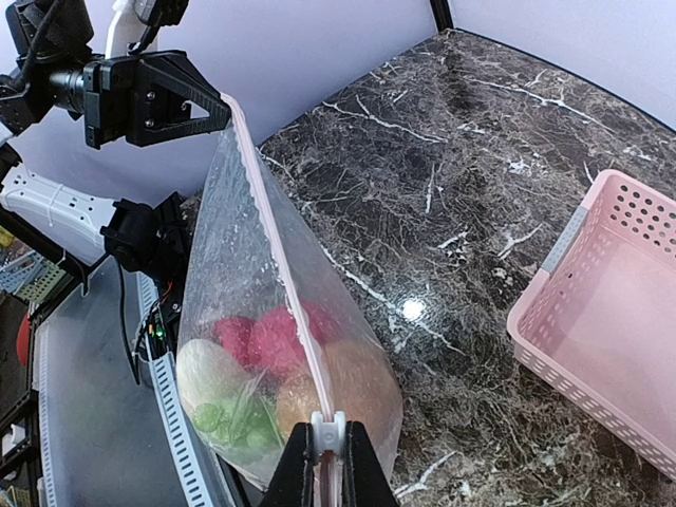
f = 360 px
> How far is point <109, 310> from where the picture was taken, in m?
Estimated at 0.599 metres.
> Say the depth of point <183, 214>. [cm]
Maybe 65.7 centimetres.
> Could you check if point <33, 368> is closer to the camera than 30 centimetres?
no
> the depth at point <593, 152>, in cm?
Roughly 38.4 centimetres from the viewpoint.
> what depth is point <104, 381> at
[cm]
Looks like 50.8 centimetres.
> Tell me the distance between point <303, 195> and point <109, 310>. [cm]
Roughly 43.0 centimetres in a straight line.
